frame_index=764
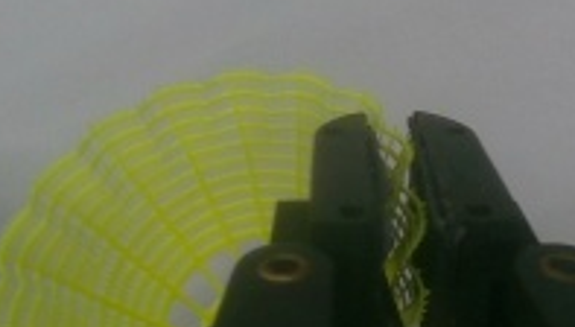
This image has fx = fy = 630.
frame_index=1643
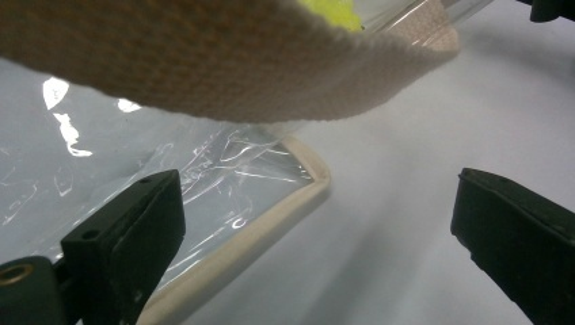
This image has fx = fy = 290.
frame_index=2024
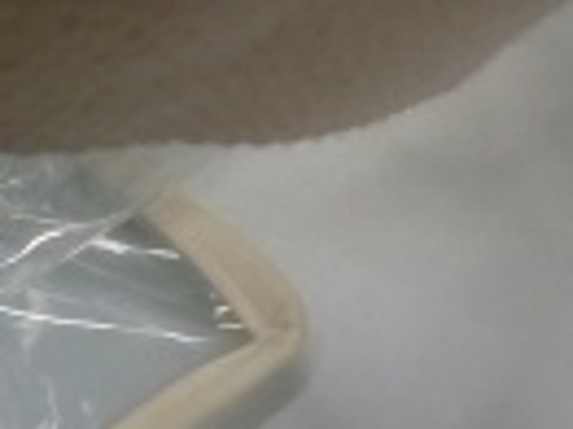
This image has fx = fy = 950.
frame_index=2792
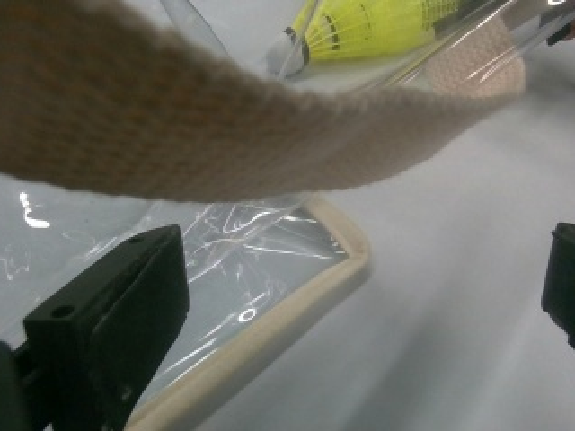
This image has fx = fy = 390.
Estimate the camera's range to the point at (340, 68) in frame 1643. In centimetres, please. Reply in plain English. That's 4.1cm.
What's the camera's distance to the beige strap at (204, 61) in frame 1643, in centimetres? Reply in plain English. I'd say 3.3cm.
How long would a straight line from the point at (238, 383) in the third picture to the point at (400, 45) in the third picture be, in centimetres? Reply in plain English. Looks like 9.4cm.
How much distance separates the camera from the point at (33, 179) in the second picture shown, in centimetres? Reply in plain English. It's about 14.2cm away.
